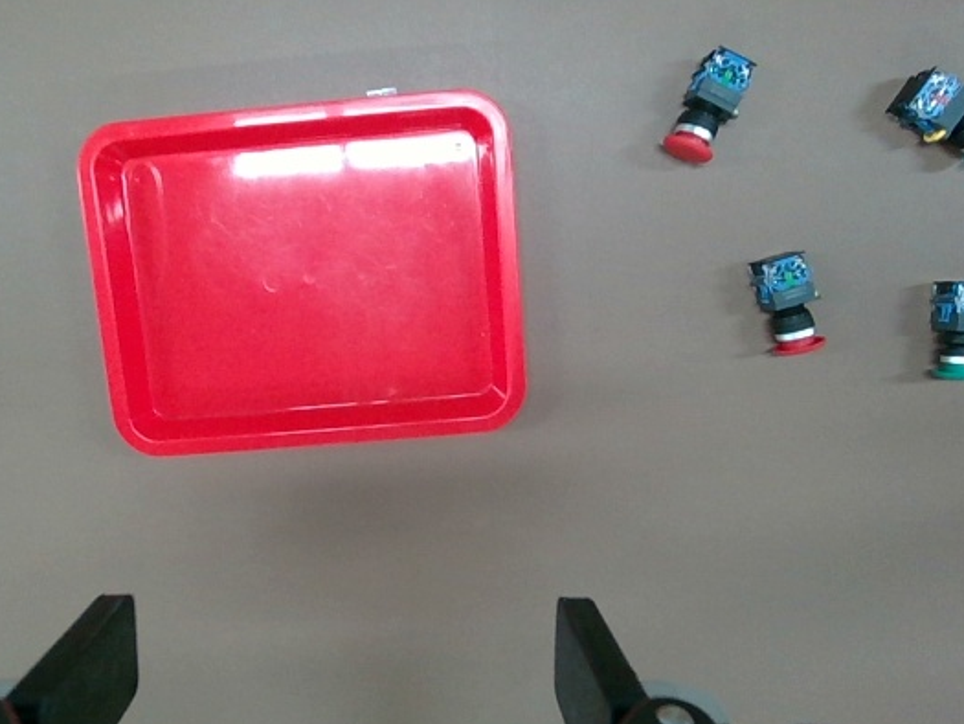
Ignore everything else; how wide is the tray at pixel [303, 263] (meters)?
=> It measures about 0.327 meters.
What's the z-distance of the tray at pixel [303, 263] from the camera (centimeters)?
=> About 57.5 centimeters from the camera.
